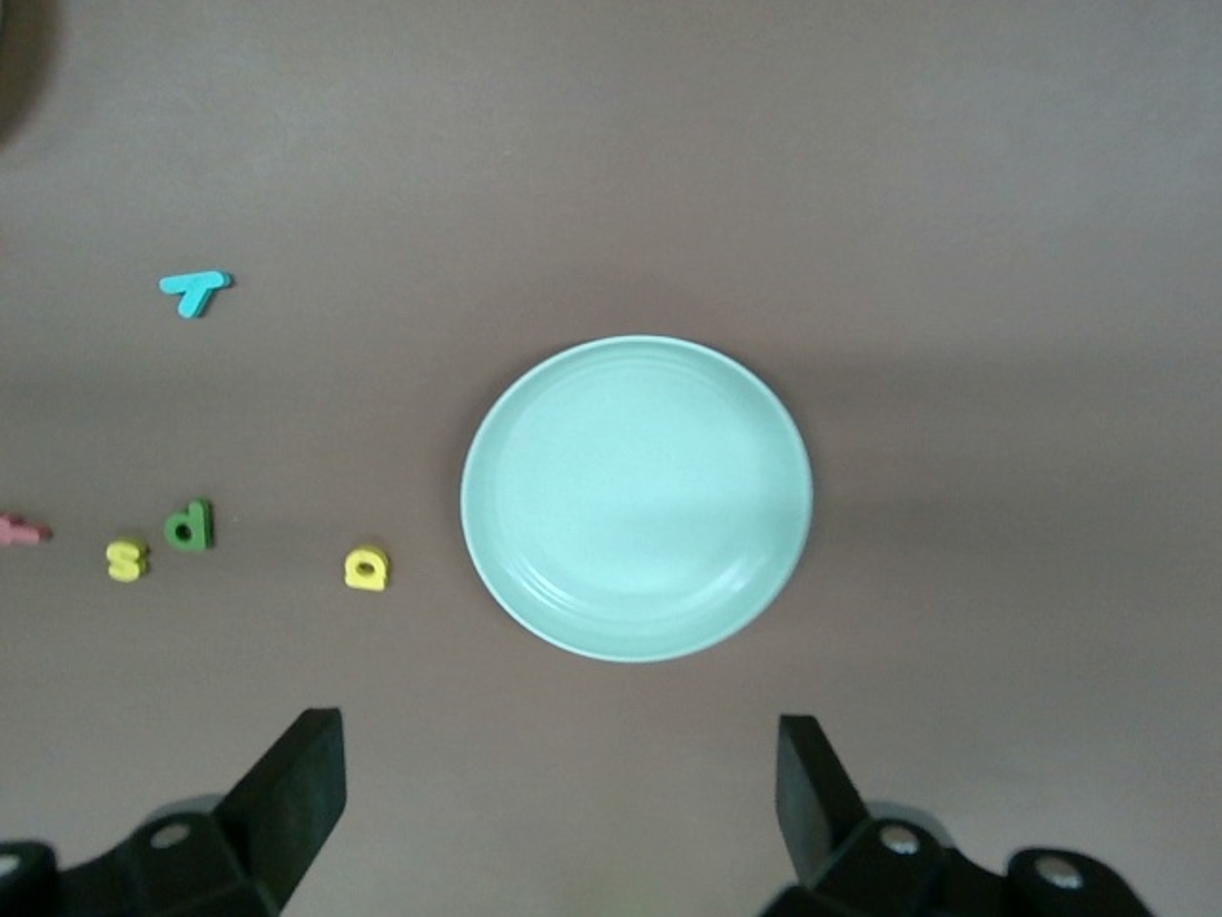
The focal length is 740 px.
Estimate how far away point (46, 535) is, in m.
0.446
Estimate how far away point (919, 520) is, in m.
0.452
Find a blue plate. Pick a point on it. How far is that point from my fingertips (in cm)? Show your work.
Where the fingertips would meet: at (567, 730), depth: about 16.4 cm
Blue plate: at (638, 488), depth: about 43.9 cm
Forward = object depth - fingertip depth = 43.9 - 16.4 = 27.5 cm
Right of the fingertips: about 2.4 cm
Down from the fingertips: about -4.4 cm
Distance = sqrt(forward^2 + right^2 + down^2) = sqrt(27.5^2 + 2.4^2 + (-4.4)^2) = 28.0 cm
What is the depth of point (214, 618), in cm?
46.8
